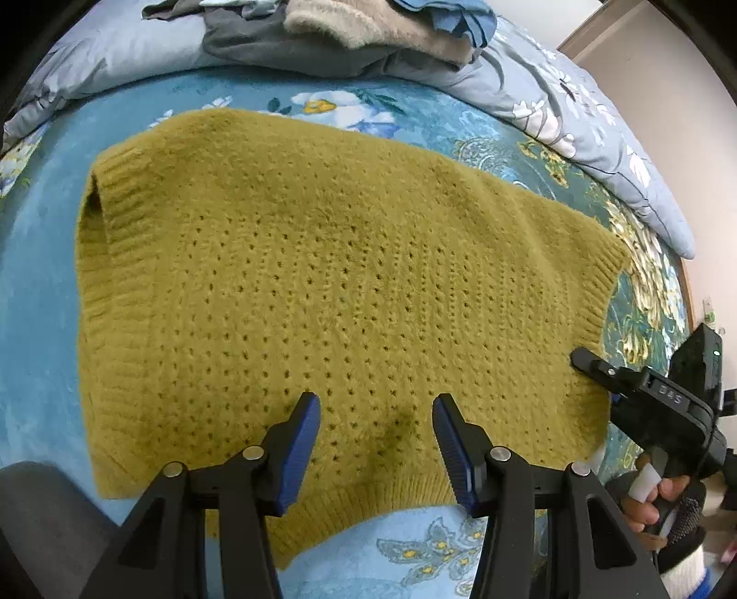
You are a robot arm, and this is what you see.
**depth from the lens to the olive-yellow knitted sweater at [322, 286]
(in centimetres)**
13.4 cm.

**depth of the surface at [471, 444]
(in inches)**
Looks like 3.2 in.

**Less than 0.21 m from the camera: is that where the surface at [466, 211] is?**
yep

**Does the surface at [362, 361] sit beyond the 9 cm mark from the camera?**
yep

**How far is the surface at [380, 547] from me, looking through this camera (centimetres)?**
Its depth is about 14.6 cm.

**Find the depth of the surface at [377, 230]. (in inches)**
About 5.8 in.

